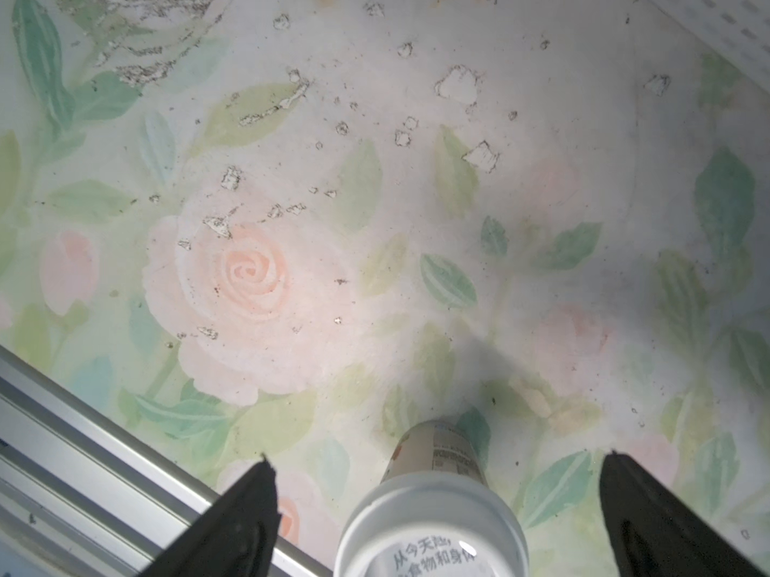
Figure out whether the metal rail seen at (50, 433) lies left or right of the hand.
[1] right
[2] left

[2] left

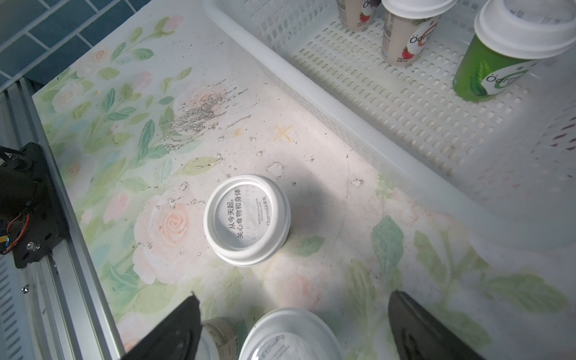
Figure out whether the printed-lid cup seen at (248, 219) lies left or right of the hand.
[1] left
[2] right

[1] left

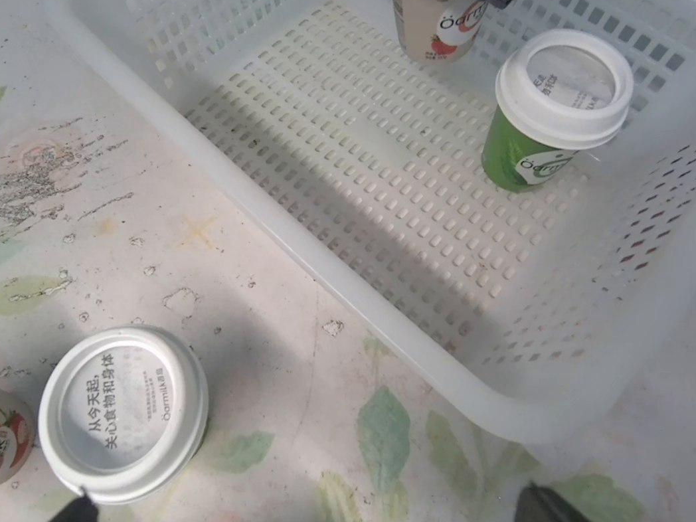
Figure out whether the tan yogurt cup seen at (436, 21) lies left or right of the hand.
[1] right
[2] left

[1] right

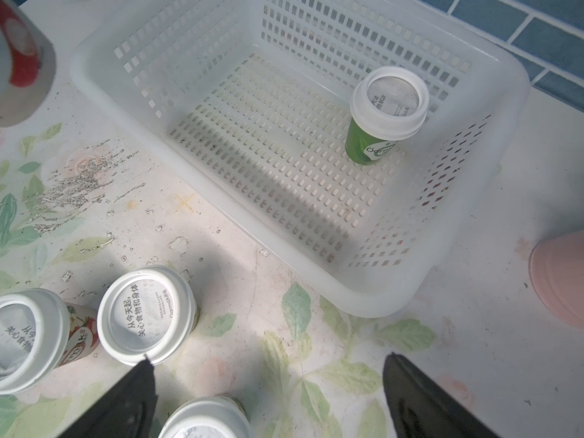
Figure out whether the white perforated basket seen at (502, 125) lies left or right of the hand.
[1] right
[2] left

[1] right

